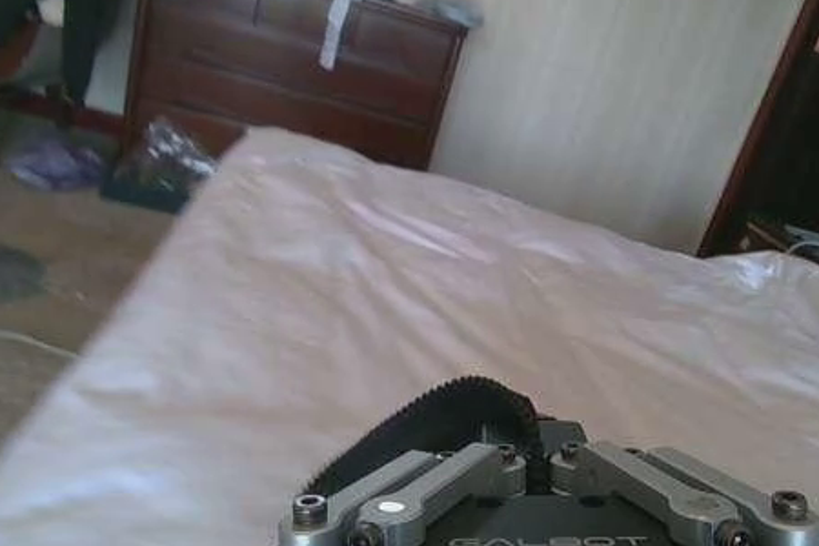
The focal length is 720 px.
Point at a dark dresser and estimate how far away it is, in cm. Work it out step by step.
Position in the image: (232, 24)
Edges: (136, 36), (452, 78)
Size in pixels = sqrt((452 - 136)^2 + (78 - 36)^2) = 319 px
Actual size ≈ 116.5 cm
Distance from the camera = focal length * actual size / size in pixels = 720 * 116.5 / 319 = 262.9 cm
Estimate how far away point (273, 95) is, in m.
2.72
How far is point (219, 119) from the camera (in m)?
2.73
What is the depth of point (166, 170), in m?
2.61
